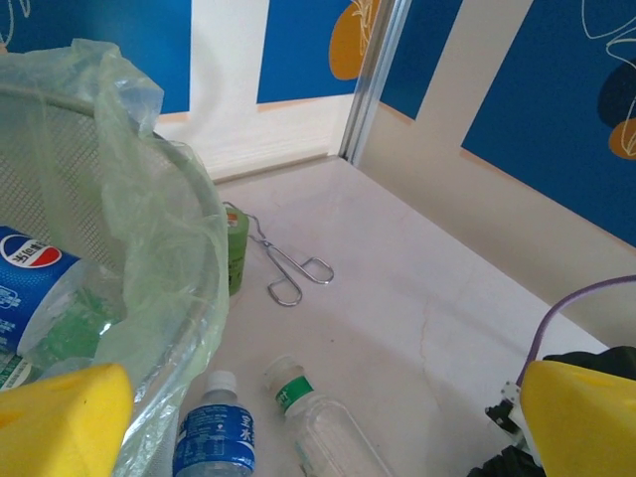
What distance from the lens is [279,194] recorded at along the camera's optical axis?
2.314 feet

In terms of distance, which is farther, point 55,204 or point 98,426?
point 55,204

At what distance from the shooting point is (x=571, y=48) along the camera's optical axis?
0.570 meters

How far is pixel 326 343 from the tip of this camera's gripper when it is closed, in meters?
0.398

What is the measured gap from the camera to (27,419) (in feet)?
0.220

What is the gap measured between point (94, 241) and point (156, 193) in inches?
4.37

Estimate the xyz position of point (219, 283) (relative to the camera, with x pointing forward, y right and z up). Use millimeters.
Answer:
(148, -38, -17)

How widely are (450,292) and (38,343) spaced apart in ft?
1.756

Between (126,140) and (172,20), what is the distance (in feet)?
1.287

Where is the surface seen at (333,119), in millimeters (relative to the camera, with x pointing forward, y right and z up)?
(834, 32, 252)

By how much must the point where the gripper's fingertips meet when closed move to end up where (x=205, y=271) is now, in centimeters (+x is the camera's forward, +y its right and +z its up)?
(5.7, -4.5, 2.2)

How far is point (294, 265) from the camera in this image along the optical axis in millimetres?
571

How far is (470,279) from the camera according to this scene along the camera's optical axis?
2.093 feet

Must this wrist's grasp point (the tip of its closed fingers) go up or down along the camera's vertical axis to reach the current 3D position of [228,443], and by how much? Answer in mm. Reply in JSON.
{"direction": "down", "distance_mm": 130}

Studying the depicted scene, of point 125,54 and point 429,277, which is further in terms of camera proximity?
point 429,277

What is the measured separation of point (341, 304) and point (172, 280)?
0.400 m

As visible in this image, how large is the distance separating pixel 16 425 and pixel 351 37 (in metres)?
0.787

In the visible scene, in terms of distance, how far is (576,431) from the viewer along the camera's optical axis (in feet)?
0.246

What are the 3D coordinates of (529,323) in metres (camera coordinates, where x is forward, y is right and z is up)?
(0.589, 0.320, -0.130)

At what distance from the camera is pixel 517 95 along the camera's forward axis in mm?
642

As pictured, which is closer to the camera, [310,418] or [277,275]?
[310,418]

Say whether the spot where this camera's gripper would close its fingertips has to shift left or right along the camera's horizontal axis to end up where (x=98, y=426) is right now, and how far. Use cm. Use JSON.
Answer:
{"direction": "left", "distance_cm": 4.8}

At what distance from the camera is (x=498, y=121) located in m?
0.675

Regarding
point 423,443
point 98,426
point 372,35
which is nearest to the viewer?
point 98,426

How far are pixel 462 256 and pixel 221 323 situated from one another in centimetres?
61.4

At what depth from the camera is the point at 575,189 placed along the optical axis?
619 mm

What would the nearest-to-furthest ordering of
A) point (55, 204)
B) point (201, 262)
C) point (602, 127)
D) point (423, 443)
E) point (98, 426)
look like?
point (98, 426), point (201, 262), point (55, 204), point (423, 443), point (602, 127)
